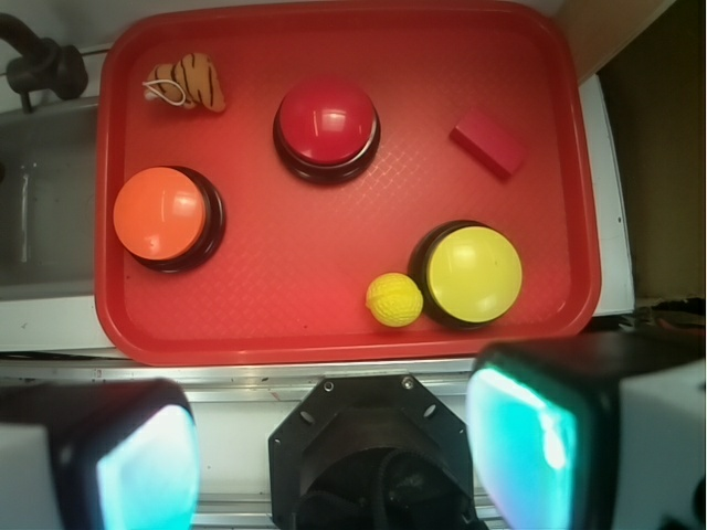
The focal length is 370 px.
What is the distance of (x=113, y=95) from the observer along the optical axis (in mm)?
316

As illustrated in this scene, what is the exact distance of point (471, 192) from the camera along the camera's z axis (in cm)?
32.4

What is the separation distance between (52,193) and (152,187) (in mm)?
140

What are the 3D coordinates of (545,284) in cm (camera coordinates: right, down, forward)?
(18.6, 1.2, 31.8)

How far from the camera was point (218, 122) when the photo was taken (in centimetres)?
32.6

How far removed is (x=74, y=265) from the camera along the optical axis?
332 millimetres

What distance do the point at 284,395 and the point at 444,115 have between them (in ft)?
0.948

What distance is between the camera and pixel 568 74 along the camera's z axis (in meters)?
0.313

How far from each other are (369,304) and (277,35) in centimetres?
26.2

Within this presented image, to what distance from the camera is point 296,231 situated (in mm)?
319

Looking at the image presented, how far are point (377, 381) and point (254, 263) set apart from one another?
0.475ft

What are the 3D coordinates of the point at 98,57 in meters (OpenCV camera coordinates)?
(-0.232, -0.208, 0.332)

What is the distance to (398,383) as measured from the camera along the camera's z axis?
0.987 feet

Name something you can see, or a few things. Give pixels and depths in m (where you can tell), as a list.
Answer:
- yellow button (473,274)
- yellow ball (394,300): 0.286 m
- small flat red block (486,144): 0.315 m
- orange button (166,215): 0.286 m
- red tray (331,331): 0.315 m
- striped tiger toy (186,85)

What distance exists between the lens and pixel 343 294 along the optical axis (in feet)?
1.036
